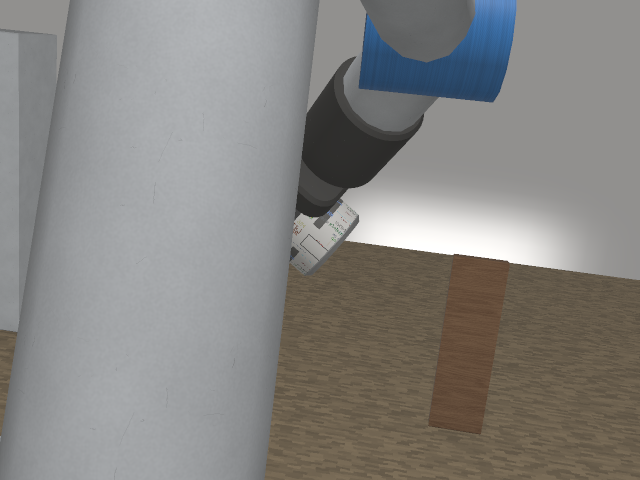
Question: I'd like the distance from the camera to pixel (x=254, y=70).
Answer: 0.169 metres

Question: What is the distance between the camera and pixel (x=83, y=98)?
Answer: 0.166 metres

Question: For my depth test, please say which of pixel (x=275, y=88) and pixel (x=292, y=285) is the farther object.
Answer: pixel (x=292, y=285)

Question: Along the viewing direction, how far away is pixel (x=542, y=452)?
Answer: 2.408 metres

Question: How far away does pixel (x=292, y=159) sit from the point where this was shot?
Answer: 0.182 metres

